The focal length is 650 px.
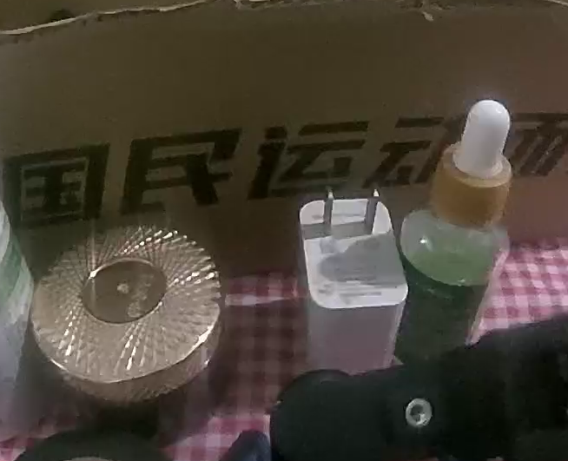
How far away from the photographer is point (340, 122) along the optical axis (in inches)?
7.54

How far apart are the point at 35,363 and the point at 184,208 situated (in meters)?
0.067

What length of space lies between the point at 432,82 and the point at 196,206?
0.082 metres

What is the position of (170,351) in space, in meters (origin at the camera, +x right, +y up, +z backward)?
(-0.030, -0.031, -0.167)

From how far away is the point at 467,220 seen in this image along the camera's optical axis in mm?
166

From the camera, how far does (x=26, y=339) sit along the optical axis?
17.4 cm

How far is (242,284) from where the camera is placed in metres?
0.234

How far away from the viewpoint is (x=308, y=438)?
126mm

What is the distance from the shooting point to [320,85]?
0.591 feet

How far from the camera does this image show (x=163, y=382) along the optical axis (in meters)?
0.168

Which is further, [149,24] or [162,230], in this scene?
[162,230]

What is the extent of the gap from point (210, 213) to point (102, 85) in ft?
0.194

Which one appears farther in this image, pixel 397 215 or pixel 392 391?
pixel 397 215

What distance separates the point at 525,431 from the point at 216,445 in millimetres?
124

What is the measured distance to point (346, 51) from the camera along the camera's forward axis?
0.173 m

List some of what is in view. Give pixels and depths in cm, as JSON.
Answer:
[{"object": "cardboard box", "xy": [267, 72], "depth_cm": 17.4}, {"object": "gold jar", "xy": [128, 315], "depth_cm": 17.3}, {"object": "white charger", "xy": [354, 280], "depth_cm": 17.7}, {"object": "green dropper bottle", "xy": [459, 263], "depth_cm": 17.3}]

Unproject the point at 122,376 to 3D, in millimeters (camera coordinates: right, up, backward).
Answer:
(-42, -37, -162)
